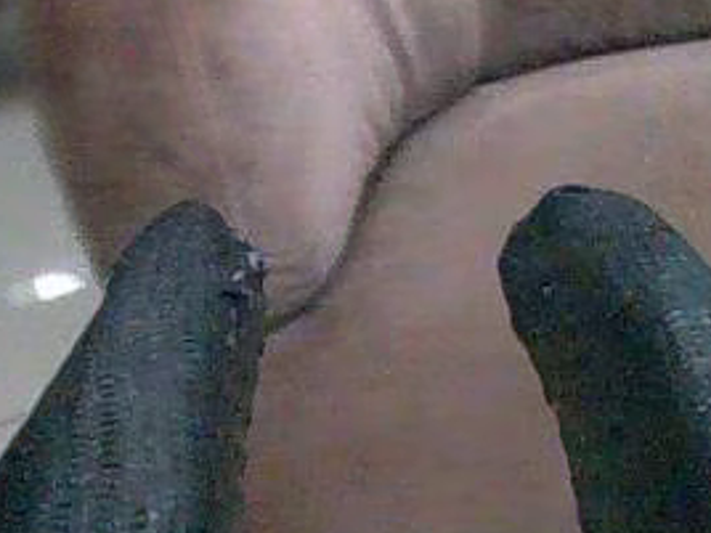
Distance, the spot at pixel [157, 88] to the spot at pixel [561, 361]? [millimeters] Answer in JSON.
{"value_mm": 415}
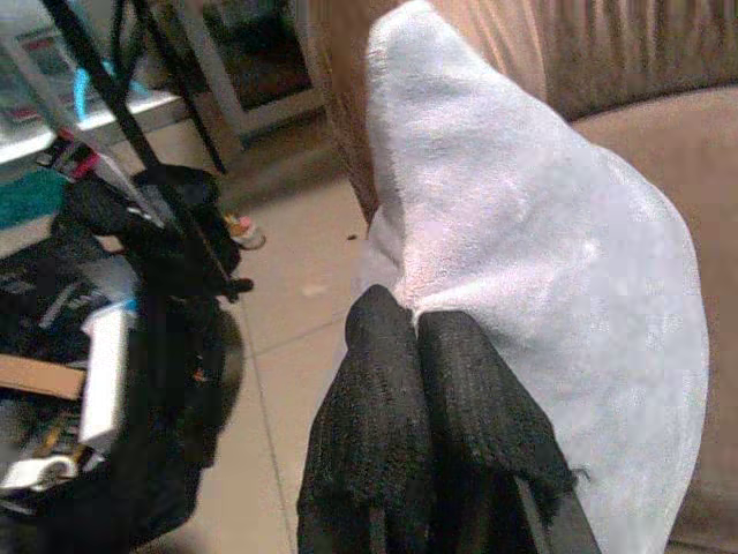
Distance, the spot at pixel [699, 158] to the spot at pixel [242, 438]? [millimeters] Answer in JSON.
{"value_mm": 809}
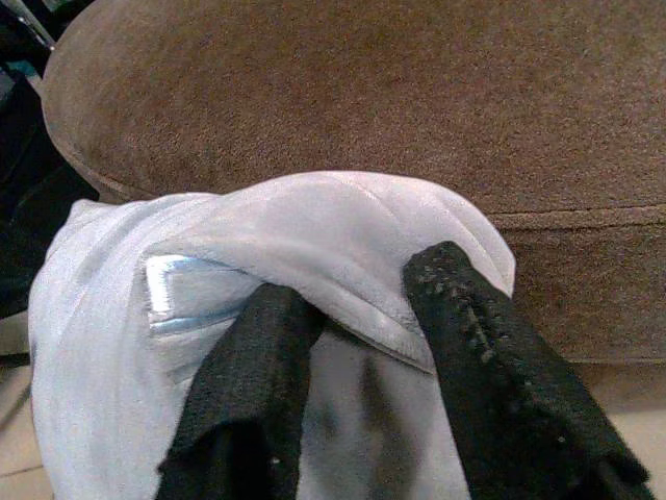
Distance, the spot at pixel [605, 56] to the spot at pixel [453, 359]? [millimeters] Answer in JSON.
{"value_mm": 117}
